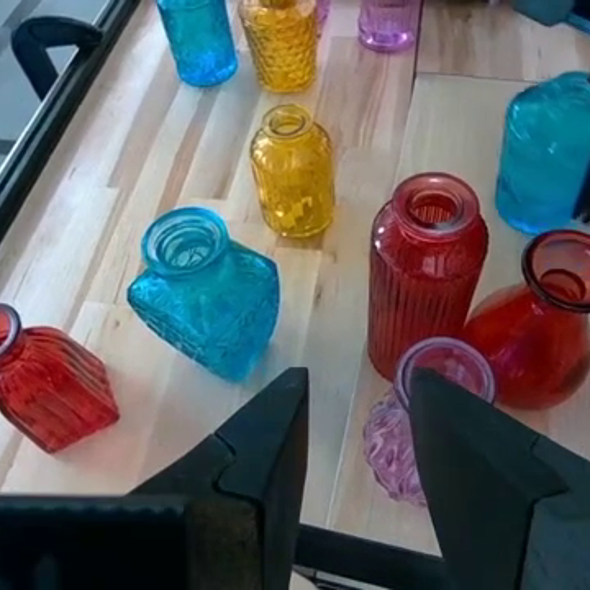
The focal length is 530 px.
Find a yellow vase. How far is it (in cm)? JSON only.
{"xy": [290, 148], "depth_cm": 36.5}
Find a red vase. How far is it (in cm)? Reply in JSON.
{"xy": [528, 328], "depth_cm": 25.4}
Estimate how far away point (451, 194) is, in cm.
21.8
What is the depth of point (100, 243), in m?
0.444
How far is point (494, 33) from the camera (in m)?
0.561
